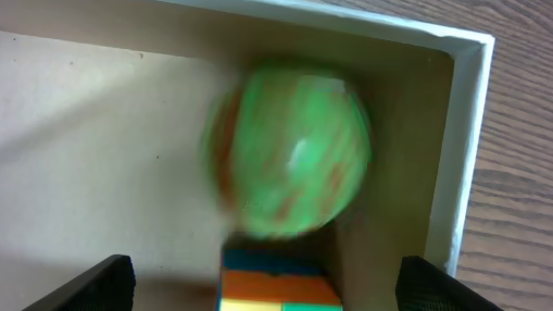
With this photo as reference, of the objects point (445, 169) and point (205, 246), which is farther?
point (205, 246)

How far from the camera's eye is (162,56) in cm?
16.8

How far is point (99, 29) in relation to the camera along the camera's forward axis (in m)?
0.131

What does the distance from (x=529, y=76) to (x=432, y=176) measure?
0.473 ft

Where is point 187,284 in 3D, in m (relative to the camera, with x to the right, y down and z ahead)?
(-0.047, 0.068, 0.184)

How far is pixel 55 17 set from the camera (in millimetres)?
118

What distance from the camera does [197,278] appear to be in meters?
0.185

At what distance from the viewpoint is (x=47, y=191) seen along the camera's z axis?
169 mm

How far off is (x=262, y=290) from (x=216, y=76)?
4.01 inches

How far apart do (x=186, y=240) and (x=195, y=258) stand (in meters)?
0.010

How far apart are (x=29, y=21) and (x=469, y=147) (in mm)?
156

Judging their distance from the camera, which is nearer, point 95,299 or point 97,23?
point 95,299

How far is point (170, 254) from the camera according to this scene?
18.2 cm

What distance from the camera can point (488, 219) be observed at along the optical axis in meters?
0.206

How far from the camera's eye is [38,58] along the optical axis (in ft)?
0.525

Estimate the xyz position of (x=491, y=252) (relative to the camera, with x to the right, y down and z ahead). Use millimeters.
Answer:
(124, 56, 209)

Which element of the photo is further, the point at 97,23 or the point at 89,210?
the point at 89,210

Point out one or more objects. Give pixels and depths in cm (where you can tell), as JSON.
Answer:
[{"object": "green ball", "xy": [290, 149]}, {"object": "cube", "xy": [279, 299], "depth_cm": 14.0}]
